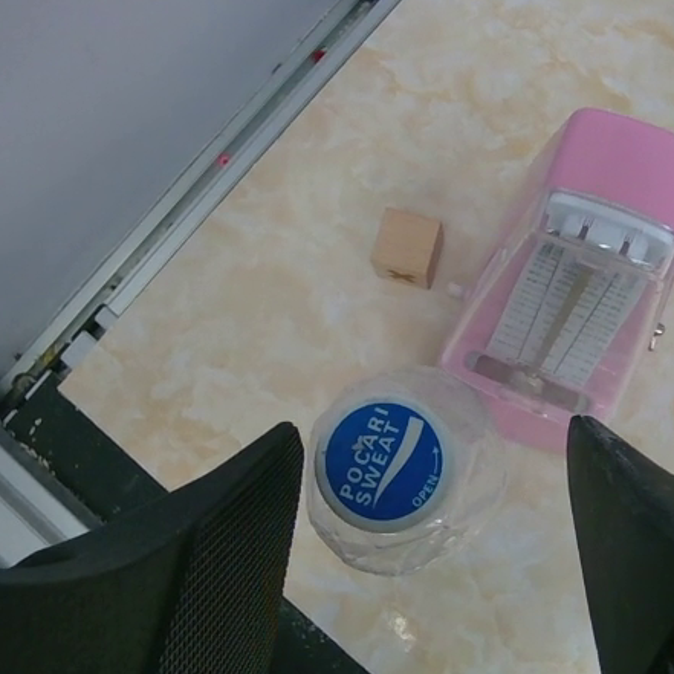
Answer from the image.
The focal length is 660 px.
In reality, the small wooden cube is 1.3 inches wide.
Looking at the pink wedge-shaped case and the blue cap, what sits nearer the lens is the blue cap.
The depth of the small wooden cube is 13.2 inches.
